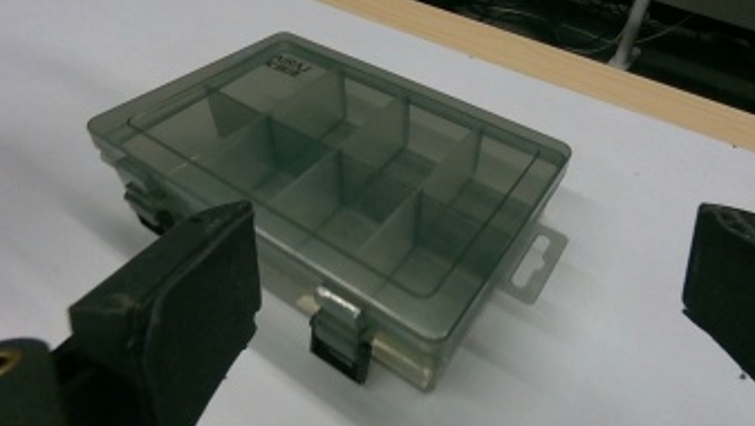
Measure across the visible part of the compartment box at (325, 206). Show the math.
Real span ≈ 21.9 cm
Edge pixels: (103, 114), (536, 293)
Apparent span = √((536 − 103)² + (293 − 114)²) = 469 px
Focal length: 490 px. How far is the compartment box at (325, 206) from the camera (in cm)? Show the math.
Depth = focal length × real span / apparent span = 490 × 21.9 / 469 = 22.9 cm
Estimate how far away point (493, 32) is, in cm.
47.2
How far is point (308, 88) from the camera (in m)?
0.28
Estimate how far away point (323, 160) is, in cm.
23.3
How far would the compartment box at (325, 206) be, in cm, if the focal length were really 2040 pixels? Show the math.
Depth = focal length × real span / apparent span = 2040 × 21.9 / 469 = 95.3 cm
